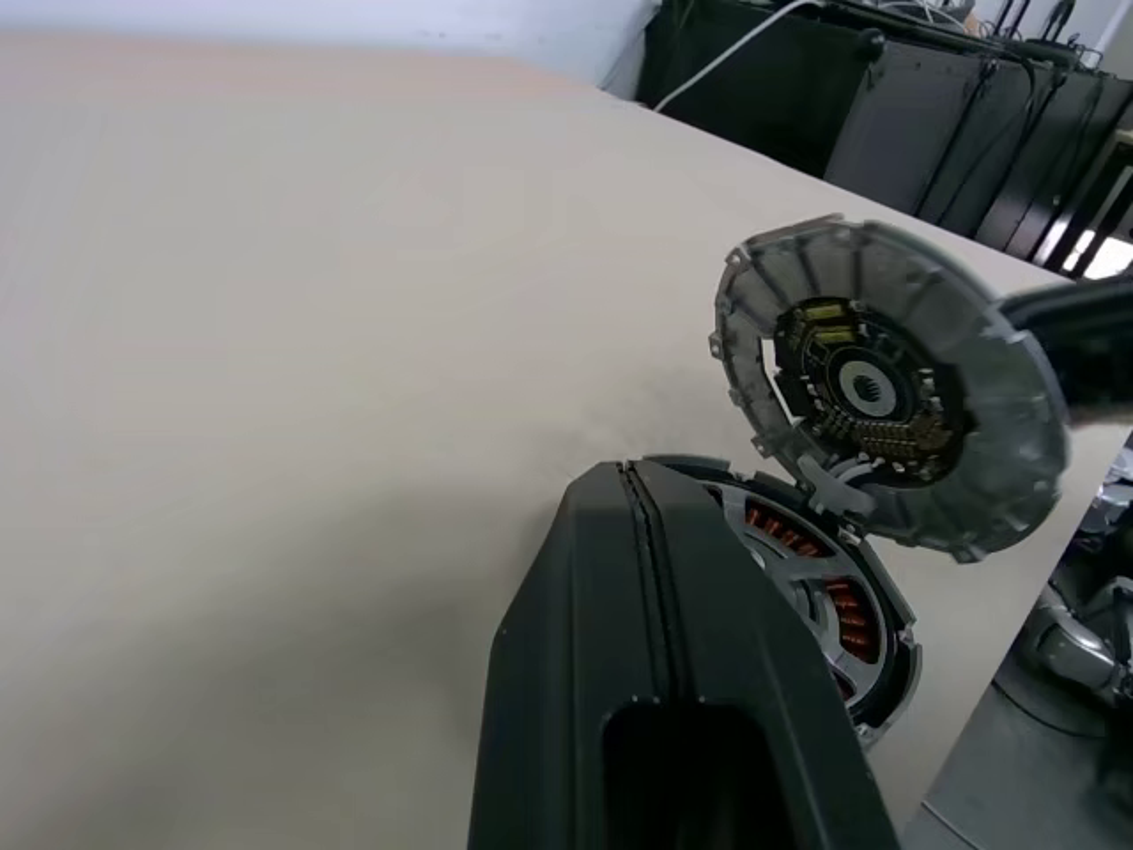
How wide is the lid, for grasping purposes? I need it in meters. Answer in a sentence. From the image, the width of the lid is estimated at 0.080 meters.
